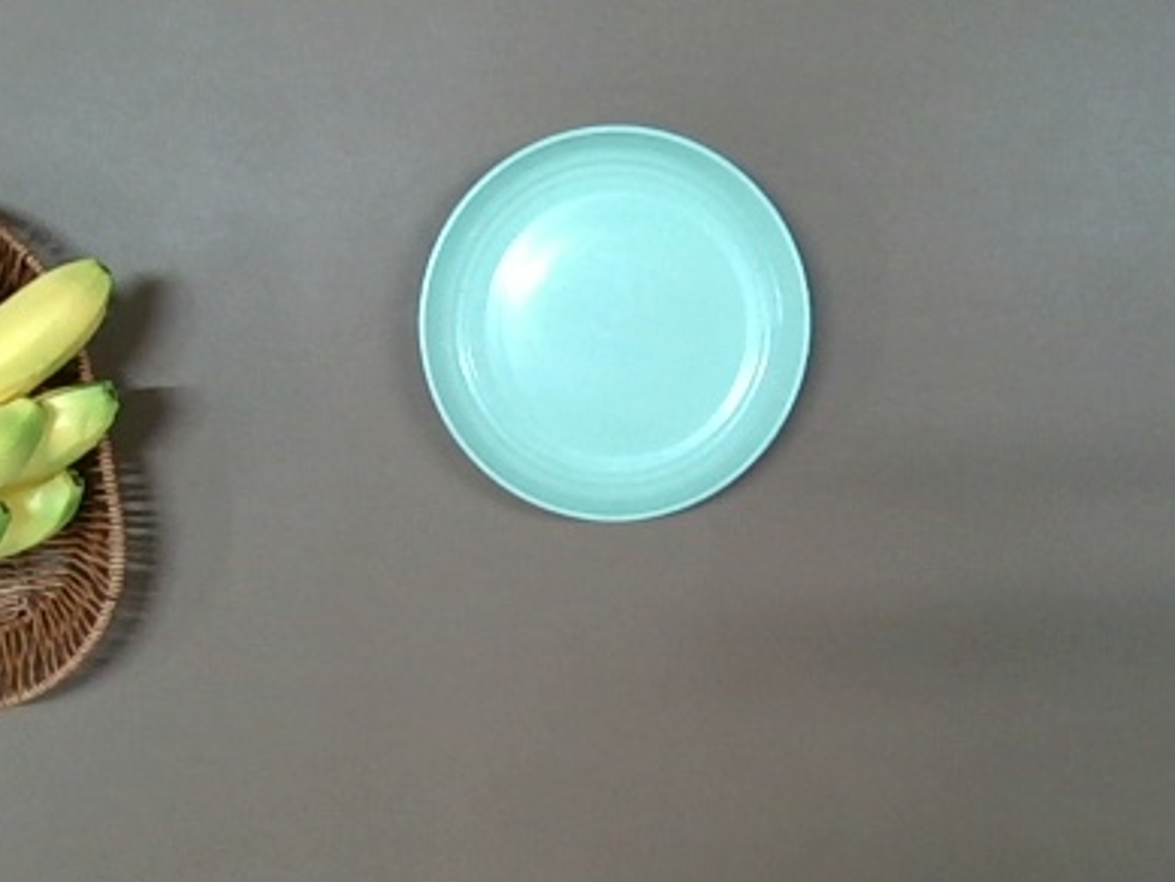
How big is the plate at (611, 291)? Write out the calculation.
Actual span: about 19.9 cm
Opposite edges: (614, 128), (614, 521)
Apparent span = 521 - 128 = 393 px
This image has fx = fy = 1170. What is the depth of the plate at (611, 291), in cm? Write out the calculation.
Distance = focal length * actual span / apparent span = 1170 * 19.9 / 393 = 59.2 cm
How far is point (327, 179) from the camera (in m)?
0.609
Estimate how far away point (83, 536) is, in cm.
63.2
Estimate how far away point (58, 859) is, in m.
0.685
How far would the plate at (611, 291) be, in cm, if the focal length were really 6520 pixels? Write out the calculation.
Distance = focal length * actual span / apparent span = 6520 * 19.9 / 393 = 330.1 cm
